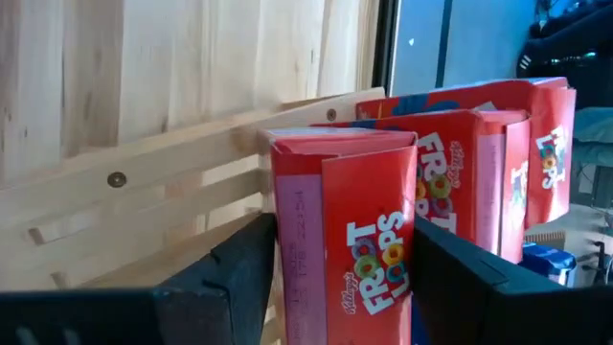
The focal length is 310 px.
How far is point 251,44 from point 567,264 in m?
0.35

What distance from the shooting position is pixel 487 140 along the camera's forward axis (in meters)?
0.11

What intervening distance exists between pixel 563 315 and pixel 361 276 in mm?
50

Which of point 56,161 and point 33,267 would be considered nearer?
point 33,267

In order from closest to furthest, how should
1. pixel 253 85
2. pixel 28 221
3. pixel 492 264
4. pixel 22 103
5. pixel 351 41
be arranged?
pixel 492 264 < pixel 28 221 < pixel 22 103 < pixel 253 85 < pixel 351 41

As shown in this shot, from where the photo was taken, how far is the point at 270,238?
0.291ft

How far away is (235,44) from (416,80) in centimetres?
160.7

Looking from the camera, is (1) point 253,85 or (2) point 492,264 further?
(1) point 253,85

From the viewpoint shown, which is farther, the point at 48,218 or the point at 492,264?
the point at 48,218

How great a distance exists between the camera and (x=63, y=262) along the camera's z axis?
6.05 inches

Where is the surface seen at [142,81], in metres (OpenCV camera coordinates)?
(-0.169, -0.090, 0.306)

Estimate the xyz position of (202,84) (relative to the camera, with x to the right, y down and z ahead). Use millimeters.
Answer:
(-120, -96, 337)

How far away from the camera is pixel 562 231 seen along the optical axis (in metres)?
2.99

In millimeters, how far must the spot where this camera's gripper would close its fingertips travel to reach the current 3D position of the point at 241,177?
109

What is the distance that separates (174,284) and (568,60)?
3.08m

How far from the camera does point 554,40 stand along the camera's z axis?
2.27 metres

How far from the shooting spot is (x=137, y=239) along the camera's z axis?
0.17 meters

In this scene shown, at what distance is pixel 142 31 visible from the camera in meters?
0.30

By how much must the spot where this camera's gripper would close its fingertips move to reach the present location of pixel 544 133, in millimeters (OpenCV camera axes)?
(90, -36, 25)

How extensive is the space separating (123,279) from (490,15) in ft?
8.48

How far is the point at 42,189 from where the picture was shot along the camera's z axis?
146mm

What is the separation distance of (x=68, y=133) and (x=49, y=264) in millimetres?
177

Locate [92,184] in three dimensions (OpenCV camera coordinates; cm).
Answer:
(-11.3, 0.6, 15.7)

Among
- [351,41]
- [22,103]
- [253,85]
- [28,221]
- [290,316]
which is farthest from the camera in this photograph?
[351,41]

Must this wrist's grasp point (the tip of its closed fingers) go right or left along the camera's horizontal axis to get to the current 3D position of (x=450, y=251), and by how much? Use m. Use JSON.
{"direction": "right", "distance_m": 0.023}

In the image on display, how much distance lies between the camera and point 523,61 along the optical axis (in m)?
2.41

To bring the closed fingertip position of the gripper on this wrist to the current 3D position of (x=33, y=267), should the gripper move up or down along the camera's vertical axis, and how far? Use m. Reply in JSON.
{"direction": "down", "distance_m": 0.027}
